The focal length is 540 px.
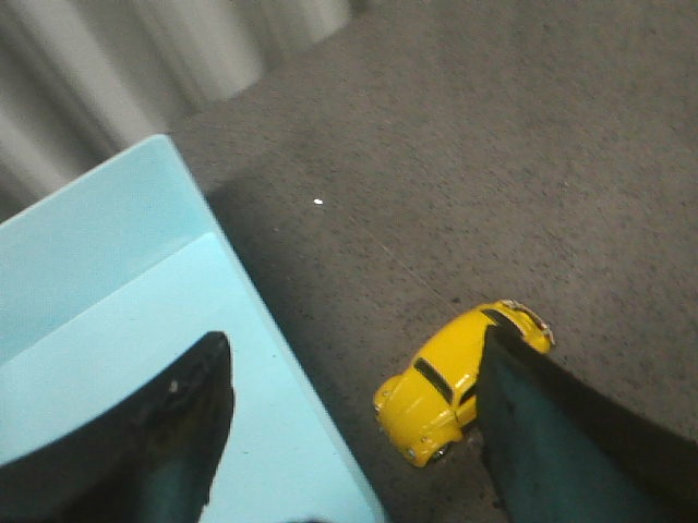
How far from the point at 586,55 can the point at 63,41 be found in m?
0.462

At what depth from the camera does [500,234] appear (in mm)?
372

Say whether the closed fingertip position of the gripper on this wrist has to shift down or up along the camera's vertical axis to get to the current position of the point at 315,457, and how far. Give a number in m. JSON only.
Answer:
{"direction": "down", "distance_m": 0.091}

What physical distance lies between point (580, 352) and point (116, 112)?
1.572 ft

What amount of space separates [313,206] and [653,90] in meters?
0.278

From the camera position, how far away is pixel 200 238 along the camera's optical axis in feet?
1.461

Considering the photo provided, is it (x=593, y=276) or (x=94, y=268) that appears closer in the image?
(x=593, y=276)

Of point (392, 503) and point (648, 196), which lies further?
point (648, 196)

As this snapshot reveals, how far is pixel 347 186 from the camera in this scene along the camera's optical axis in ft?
1.451

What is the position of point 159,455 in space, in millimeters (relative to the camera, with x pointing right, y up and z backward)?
(-26, -30, -74)

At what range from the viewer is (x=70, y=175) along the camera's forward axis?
55.1cm

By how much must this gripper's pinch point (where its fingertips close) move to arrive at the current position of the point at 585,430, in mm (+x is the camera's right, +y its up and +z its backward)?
(34, 6, 39)

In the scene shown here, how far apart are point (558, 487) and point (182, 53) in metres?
0.577

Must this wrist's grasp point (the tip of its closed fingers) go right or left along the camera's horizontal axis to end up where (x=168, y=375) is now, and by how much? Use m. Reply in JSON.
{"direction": "left", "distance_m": 0.028}

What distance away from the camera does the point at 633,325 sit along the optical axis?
309 mm

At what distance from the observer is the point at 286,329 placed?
1.220ft

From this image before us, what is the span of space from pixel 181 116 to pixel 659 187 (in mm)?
461

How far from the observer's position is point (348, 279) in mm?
383

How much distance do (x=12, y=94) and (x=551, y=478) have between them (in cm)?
55.5

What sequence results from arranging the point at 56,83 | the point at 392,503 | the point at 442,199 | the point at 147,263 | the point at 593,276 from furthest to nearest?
the point at 56,83 > the point at 147,263 > the point at 442,199 > the point at 593,276 > the point at 392,503

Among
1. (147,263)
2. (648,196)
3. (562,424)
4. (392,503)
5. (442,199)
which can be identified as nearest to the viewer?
(562,424)

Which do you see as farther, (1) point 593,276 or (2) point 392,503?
(1) point 593,276

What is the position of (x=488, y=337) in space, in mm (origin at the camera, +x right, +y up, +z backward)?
(30, -21, -115)

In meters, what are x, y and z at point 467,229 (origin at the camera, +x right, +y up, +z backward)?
(0.083, 0.007, -0.382)

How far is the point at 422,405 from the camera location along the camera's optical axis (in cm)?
27.7

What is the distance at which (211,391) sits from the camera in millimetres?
102

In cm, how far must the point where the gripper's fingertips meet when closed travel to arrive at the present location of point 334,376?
23.0
